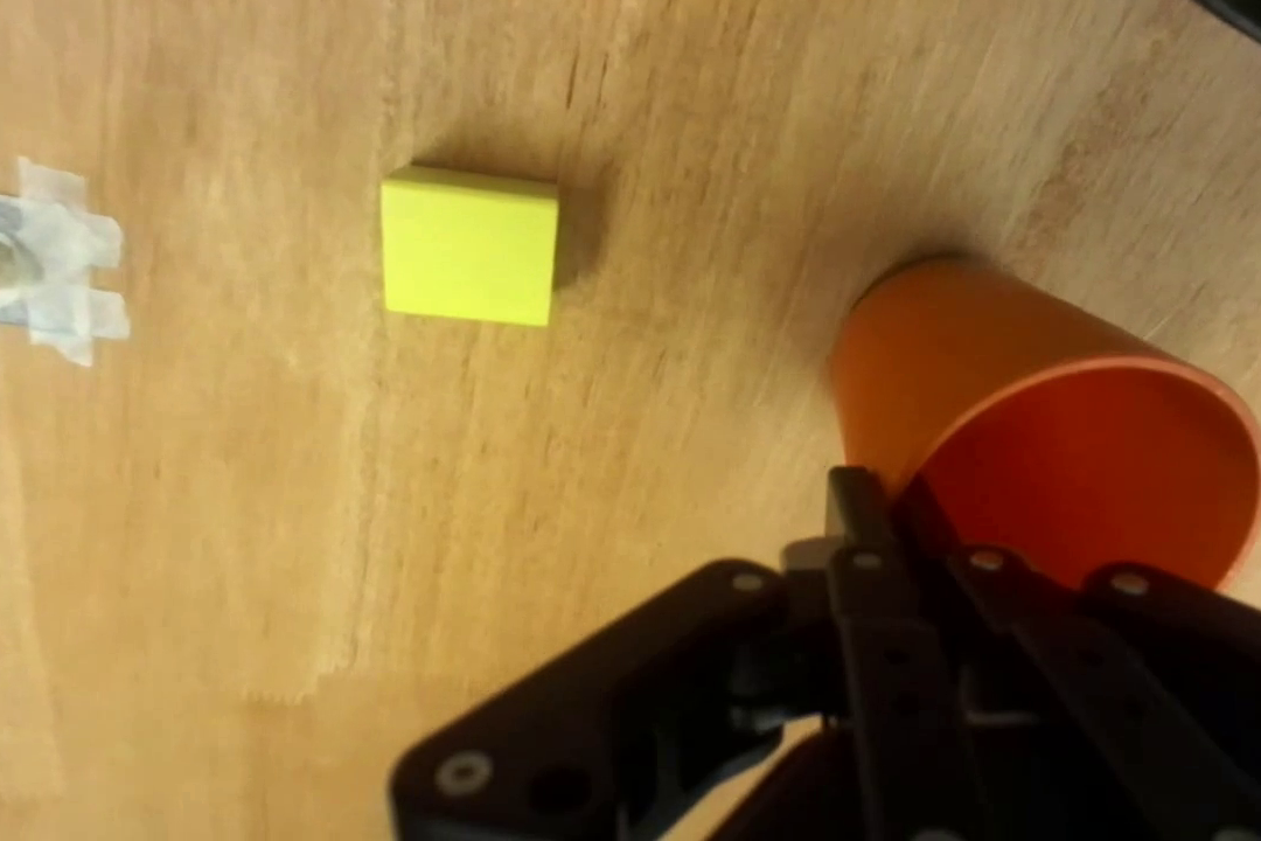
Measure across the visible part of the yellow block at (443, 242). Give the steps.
Actual size: about 3.4 cm
Opposite edges: (383, 237), (553, 253)
Apparent size = sqrt((553 - 383)^2 + (253 - 237)^2) = 171 px
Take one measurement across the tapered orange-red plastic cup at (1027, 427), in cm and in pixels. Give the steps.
Actual size: about 9.9 cm
Opposite edges: (839, 336), (1253, 537)
Apparent size = sqrt((1253 - 839)^2 + (537 - 336)^2) = 460 px
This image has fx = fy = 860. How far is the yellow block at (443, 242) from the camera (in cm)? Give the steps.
Depth = focal length * actual size / apparent size = 860 * 3.4 / 171 = 17.1 cm
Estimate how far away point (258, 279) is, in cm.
20.1
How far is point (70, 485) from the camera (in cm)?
22.6
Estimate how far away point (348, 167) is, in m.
0.190
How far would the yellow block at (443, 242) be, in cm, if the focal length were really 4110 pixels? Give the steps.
Depth = focal length * actual size / apparent size = 4110 * 3.4 / 171 = 81.7 cm
